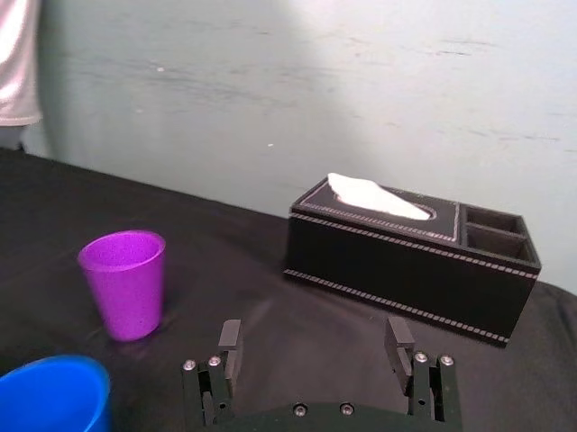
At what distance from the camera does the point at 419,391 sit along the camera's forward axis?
0.142 metres

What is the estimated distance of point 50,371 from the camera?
19.0 cm

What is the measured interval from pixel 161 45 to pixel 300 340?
0.809m

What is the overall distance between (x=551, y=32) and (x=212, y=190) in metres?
0.755

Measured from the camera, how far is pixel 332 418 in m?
0.114

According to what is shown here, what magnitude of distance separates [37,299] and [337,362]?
0.995 feet

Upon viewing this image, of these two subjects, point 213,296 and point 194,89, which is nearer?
point 213,296

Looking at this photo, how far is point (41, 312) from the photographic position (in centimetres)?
33.8

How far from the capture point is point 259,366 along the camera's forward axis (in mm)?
300

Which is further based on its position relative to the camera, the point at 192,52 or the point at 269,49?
the point at 192,52

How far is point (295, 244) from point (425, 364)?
0.253 m

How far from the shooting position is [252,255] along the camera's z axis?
0.462 meters

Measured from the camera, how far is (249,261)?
17.62 inches

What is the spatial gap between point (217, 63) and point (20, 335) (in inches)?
26.71

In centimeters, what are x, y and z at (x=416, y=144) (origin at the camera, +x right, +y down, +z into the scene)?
(24.2, -15.0, 68.6)

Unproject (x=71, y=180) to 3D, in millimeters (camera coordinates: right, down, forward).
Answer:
(-402, -76, 643)

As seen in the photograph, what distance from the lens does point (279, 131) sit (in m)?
0.797

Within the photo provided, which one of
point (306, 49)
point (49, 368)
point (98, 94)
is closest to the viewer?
point (49, 368)

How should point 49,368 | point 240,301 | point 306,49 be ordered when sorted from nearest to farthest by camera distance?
1. point 49,368
2. point 240,301
3. point 306,49

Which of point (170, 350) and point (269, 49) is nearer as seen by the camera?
point (170, 350)

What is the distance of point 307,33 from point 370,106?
191 mm

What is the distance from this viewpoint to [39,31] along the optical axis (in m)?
0.994

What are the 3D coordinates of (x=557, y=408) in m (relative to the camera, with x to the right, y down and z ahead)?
(0.214, 0.151, 0.285)
